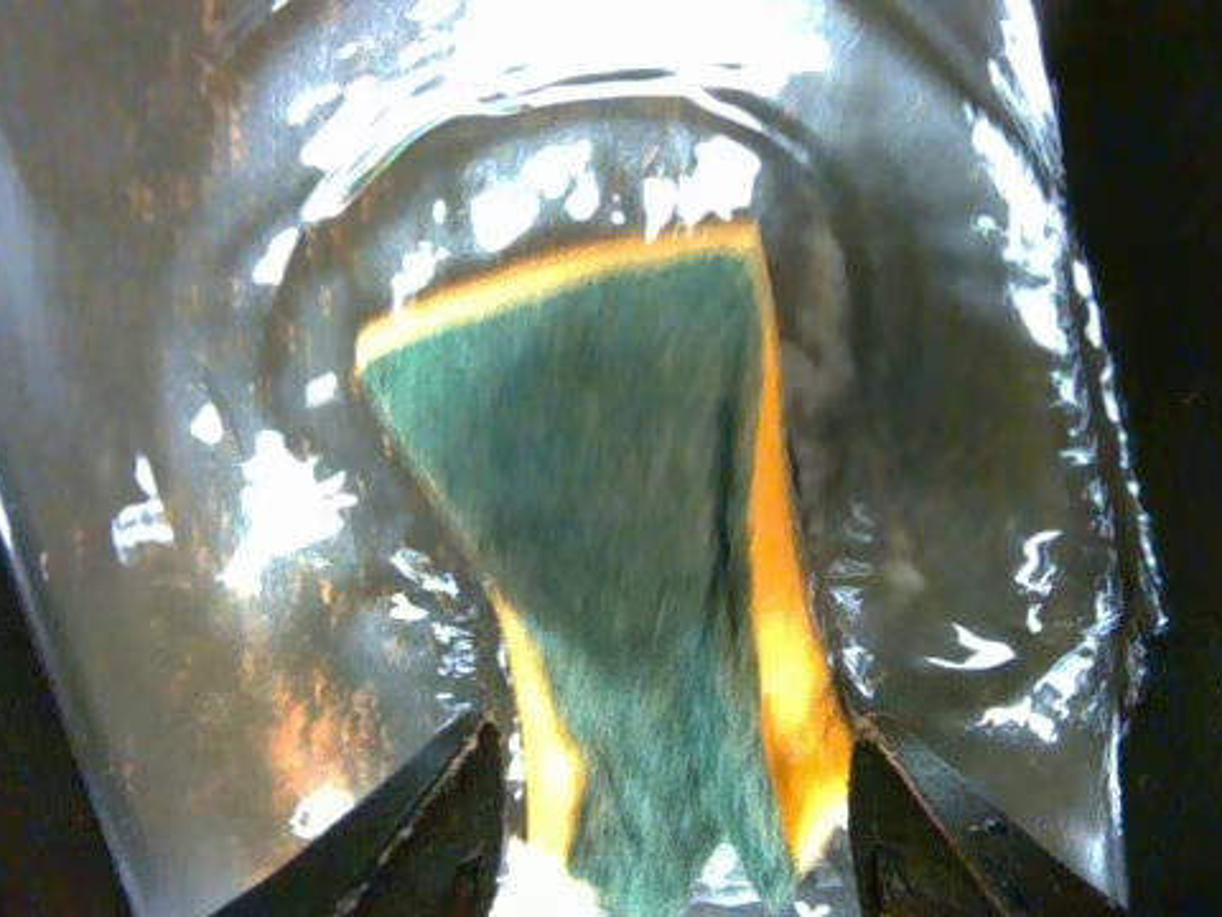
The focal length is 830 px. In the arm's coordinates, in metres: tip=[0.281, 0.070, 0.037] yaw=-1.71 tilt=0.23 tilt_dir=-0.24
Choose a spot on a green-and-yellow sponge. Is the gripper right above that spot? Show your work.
Green-and-yellow sponge: at (604, 485)
Where the gripper would land: (669, 695)
Offset right in the picture ≈ -0.008 m
Offset up in the picture ≈ 0.028 m
Picture right, in the arm's axes = (cos(yaw), sin(yaw)) = (cos(-1.71), sin(-1.71)) = (-0.139, -0.990)
Picture up, in the arm's axes = (-sin(yaw), cos(yaw)) = (0.990, -0.139)
Move = offset right × picture right + offset up × picture up = -0.008 × (-0.139, -0.990) + 0.028 × (0.990, -0.139) = (0.029, 0.004) m
Goal = tip + move = (0.281, 0.070) + (0.029, 0.004) = (0.310, 0.074) m
Length of the move = √(0.029² + 0.004²) = 0.029 m
Lined up (within 0.02 m)? 0.029 ≥ 0.02, so no
